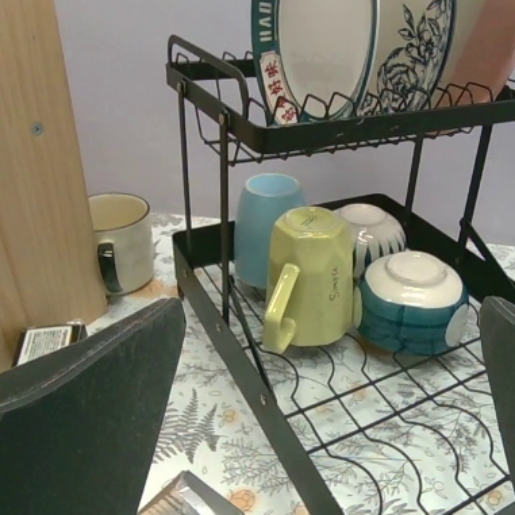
Physically, the yellow mug near (308, 314) is about 12.5cm in length.
Side to side, the width of the yellow mug near (308, 314) is about 7.5cm.
A ruler laid along the cream mug near (122, 215) would read about 11.4cm.
The actual distance between the cream mug near (122, 215) and the yellow mug near (308, 314) is close to 25.8cm.
